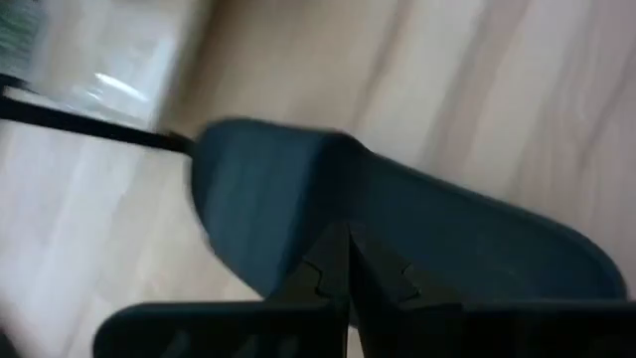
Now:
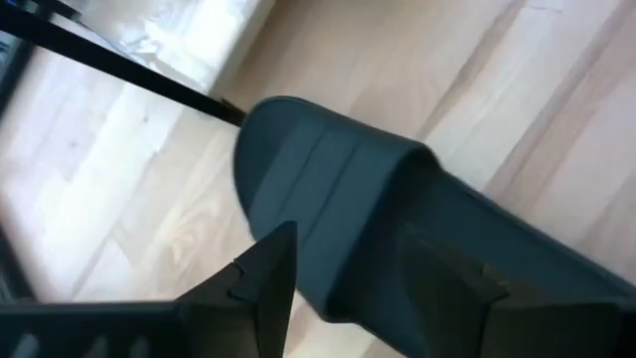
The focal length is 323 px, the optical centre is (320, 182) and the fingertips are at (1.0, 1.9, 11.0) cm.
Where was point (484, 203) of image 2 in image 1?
[412, 175]
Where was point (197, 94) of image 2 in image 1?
[144, 132]
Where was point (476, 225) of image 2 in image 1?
[408, 196]
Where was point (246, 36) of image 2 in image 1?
[182, 62]
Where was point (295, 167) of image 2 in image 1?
[235, 178]
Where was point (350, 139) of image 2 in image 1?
[277, 140]
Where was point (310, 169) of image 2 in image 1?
[248, 176]
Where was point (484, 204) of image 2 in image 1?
[413, 176]
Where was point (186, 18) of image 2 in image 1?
[122, 63]
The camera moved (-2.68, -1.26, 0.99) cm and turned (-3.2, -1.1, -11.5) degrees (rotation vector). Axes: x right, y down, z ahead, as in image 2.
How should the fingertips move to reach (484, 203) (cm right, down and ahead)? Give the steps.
Same point in image 1: (412, 175)
Lens distortion: small
With the camera's turn undone = (412, 175) rotated by (3.2, 1.1, 11.5) degrees = (420, 176)
Disparity in x = 420 - 484 = -64 px
Pixels from centre = 420 - 320 = 100 px
Depth = (focal length * move right - pixels from centre * move ahead) / disparity = (323 * (-2.68) - 100 * 0.99) / (-64) = (-865.64 - 99) / (-64) = -964.64 / (-64) = 15.1 cm
Right of the camera = (x - centre x) * depth / focal length = (484 - 320) * 15.1 / 323 = 7.7 cm
Down from the camera = (y - centre y) * depth / focal length = (203 - 182) * 15.1 / 323 = 1.0 cm
Offset = (right, down, depth) - fingertips = (7.7, 1.0, 15.1) - (1.0, 1.9, 11.0) = (6.7, -0.9, 4.1) cm
Between the fingers? no
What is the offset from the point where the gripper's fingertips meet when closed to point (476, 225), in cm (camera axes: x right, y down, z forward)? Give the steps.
Same point in image 1: (408, 196)
Lens distortion: small
With the camera's turn undone = (408, 196) rotated by (3.2, 1.1, 11.5) degrees = (412, 196)
Disparity in x = 412 - 476 = -64 px
Pixels from centre = 412 - 320 = 92 px
Depth = (focal length * move right - pixels from centre * move ahead) / disparity = (323 * (-2.68) - 92 * 0.99) / (-64) = (-865.64 - 91.08) / (-64) = -956.72 / (-64) = 14.9 cm
Right of the camera = (x - centre x) * depth / focal length = (476 - 320) * 14.9 / 323 = 7.2 cm
Down from the camera = (y - centre y) * depth / focal length = (225 - 182) * 14.9 / 323 = 2.0 cm
Offset = (right, down, depth) - fingertips = (7.2, 2.0, 14.9) - (1.0, 1.9, 11.0) = (6.2, 0.1, 3.9) cm
Between the fingers? no
